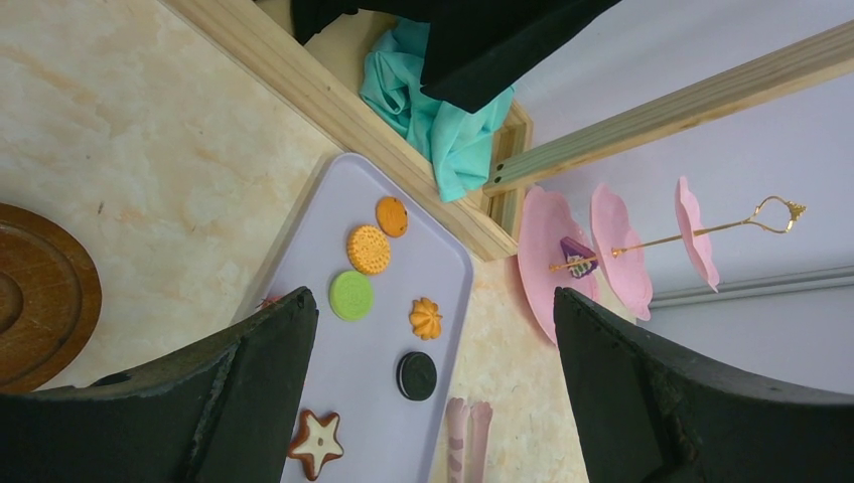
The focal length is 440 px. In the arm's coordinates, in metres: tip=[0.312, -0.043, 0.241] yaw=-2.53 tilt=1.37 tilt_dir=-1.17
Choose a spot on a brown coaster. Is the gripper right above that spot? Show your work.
Brown coaster: pixel (48, 274)
Where the gripper would land: (193, 361)
Gap right in the image ≈ -0.090 m
Gap up in the image ≈ 0.037 m
Image right, in the arm's axes = (cos(yaw), sin(yaw)) = (cos(-2.53), sin(-2.53)) = (-0.819, -0.574)
Image up, in the arm's axes = (-sin(yaw), cos(yaw)) = (0.574, -0.819)
Move = gap right × image right + gap up × image up = -0.090 × (-0.819, -0.574) + 0.037 × (0.574, -0.819) = (0.095, 0.021) m
New position = tip + move = (0.312, -0.043) + (0.095, 0.021) = (0.407, -0.022) m
Length of the move = √(0.095² + 0.021²) = 0.097 m
Lined up (within 0.02 m)? 0.097 ≥ 0.02, so no
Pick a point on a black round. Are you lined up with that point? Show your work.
Black round: pixel (416, 367)
Where the gripper would land: (193, 361)
Gap right in the image ≈ 0.198 m
Gap up in the image ≈ 0.014 m
Image right, in the arm's axes = (cos(yaw), sin(yaw)) = (cos(-2.53), sin(-2.53)) = (-0.819, -0.574)
Image up, in the arm's axes = (-sin(yaw), cos(yaw)) = (0.574, -0.819)
Move = gap right × image right + gap up × image up = 0.198 × (-0.819, -0.574) + 0.014 × (0.574, -0.819) = (-0.154, -0.125) m
New position = tip + move = (0.312, -0.043) + (-0.154, -0.125) = (0.158, -0.168) m
Length of the move = √((-0.154)² + (-0.125)²) = 0.198 m
Lined up (within 0.02 m)? 0.198 ≥ 0.02, so no
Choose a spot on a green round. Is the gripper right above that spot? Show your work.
Green round: pixel (350, 292)
Where the gripper would land: (193, 361)
Gap right in the image ≈ 0.115 m
Gap up in the image ≈ 0.072 m
Image right, in the arm's axes = (cos(yaw), sin(yaw)) = (cos(-2.53), sin(-2.53)) = (-0.819, -0.574)
Image up, in the arm's axes = (-sin(yaw), cos(yaw)) = (0.574, -0.819)
Move = gap right × image right + gap up × image up = 0.115 × (-0.819, -0.574) + 0.072 × (0.574, -0.819) = (-0.053, -0.125) m
New position = tip + move = (0.312, -0.043) + (-0.053, -0.125) = (0.259, -0.168) m
Length of the move = √((-0.053)² + (-0.125)²) = 0.136 m
Lined up (within 0.02 m)? 0.136 ≥ 0.02, so no
